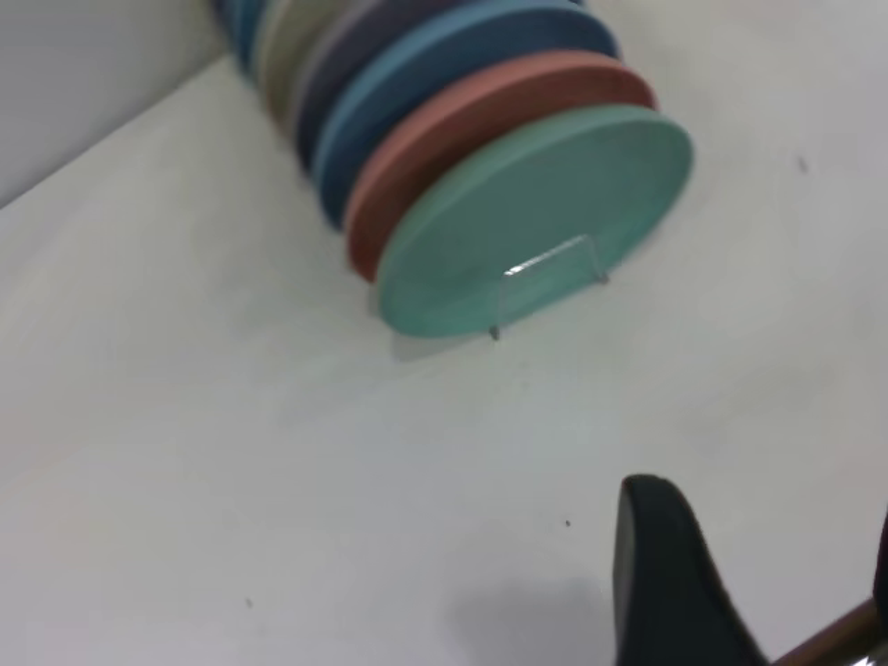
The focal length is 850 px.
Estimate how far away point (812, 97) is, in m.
0.597
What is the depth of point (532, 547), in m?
0.551
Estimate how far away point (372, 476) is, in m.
0.575
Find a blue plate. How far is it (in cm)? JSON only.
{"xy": [479, 35], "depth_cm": 43.4}
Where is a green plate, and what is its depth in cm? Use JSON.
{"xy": [580, 181], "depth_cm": 49.1}
